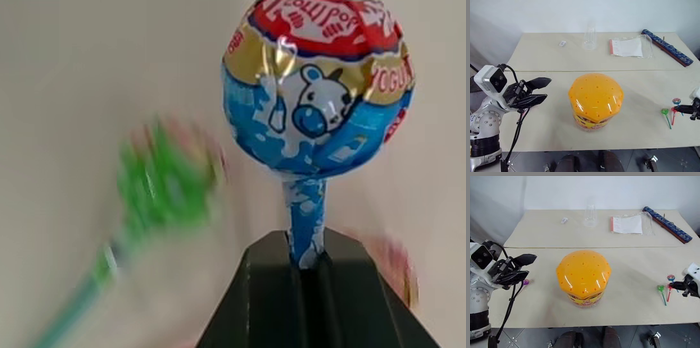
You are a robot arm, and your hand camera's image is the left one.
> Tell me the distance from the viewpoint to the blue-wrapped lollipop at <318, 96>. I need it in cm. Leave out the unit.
7.1
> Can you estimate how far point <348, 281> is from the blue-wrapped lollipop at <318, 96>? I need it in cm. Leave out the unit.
2.8
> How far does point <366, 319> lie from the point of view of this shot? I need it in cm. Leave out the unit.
6.6
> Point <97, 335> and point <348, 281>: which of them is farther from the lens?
point <97, 335>
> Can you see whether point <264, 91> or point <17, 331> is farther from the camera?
point <17, 331>
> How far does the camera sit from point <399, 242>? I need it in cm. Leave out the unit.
13.5
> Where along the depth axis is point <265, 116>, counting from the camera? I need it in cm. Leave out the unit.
7.4
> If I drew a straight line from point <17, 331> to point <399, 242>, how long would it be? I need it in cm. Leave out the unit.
10.7
